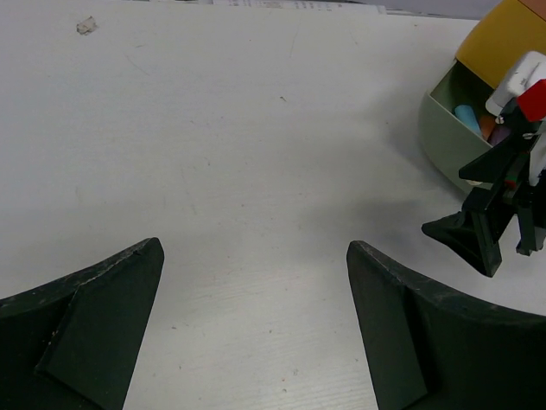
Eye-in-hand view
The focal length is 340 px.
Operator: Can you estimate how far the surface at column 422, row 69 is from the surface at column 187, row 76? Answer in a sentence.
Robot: The actual distance between the surface at column 187, row 76 and the surface at column 422, row 69 is close to 36.4 cm.
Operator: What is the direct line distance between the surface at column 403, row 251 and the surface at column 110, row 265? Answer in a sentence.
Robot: The surface at column 403, row 251 and the surface at column 110, row 265 sit about 36.7 cm from each other.
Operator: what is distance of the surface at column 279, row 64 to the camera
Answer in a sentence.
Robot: The camera is separated from the surface at column 279, row 64 by 47.5 cm.
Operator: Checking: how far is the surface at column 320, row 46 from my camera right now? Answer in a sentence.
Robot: The surface at column 320, row 46 has a depth from the camera of 50.6 cm.
